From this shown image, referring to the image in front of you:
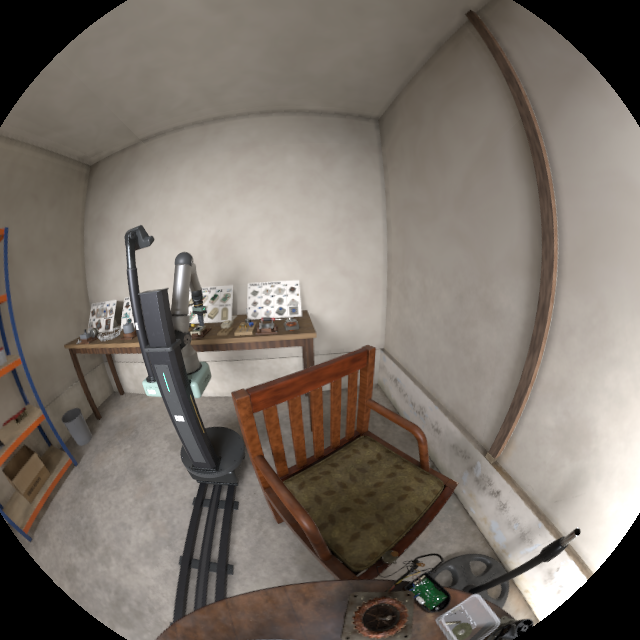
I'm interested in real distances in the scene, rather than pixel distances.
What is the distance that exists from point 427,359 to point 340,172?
65.30 inches

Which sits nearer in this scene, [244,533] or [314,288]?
[244,533]

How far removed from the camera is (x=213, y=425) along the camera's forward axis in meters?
1.594

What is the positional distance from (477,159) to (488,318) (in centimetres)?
77.6

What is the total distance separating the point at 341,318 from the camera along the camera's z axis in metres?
2.002

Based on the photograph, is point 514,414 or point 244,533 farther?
point 244,533

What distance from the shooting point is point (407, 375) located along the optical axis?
1607mm

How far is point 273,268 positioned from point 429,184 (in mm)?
1341

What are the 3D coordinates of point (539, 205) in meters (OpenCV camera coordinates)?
(0.806, -0.420, 0.463)

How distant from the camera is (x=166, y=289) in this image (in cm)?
73.5

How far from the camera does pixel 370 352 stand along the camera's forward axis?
92.3cm

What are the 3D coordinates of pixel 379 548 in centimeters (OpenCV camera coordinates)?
(18.8, 72.2, 42.9)

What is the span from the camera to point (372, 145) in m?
1.607

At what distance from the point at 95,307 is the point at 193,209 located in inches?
55.99

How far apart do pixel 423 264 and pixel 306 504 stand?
1.474 metres

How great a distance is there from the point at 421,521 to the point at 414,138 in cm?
211.2

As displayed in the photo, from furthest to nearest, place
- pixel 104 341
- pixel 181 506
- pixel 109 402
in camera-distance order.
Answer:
1. pixel 109 402
2. pixel 104 341
3. pixel 181 506

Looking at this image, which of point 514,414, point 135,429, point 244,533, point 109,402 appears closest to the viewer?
point 514,414

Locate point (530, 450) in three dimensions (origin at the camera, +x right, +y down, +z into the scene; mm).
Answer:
(861, 534, 516)

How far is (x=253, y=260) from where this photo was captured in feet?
5.774

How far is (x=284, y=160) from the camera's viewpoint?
1561 mm

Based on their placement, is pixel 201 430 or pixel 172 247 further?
pixel 172 247

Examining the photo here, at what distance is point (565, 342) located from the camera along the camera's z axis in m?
0.436
